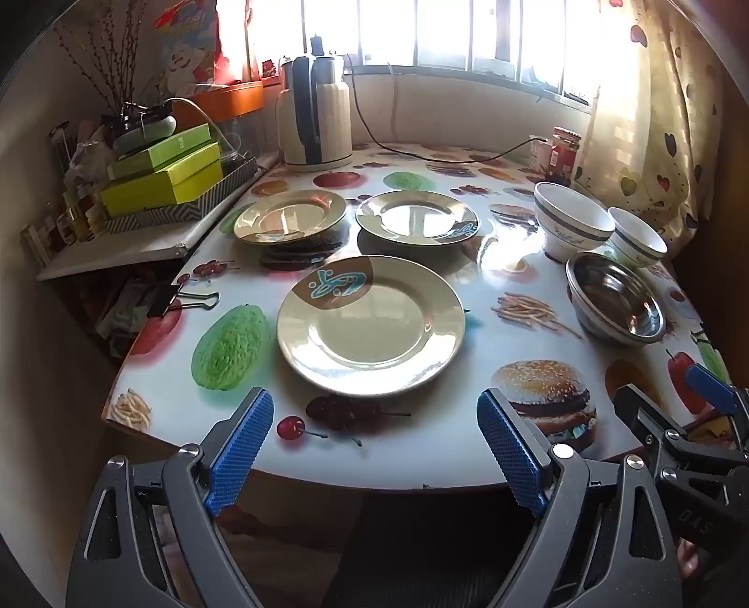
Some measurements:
Query: Taking min over x of the image's centre point and the small white bowl at 573,222, which would be picked, the object or the centre?
Result: the centre
Query: Hooking the small white bowl at 573,222 and towing it leftward across the picture would take it which way, toward the centre or away from the centre?
Result: toward the centre
Query: Poking the steel bowl at 614,305 so it moves toward the image's vertical centre line: right or left side?
Result: right
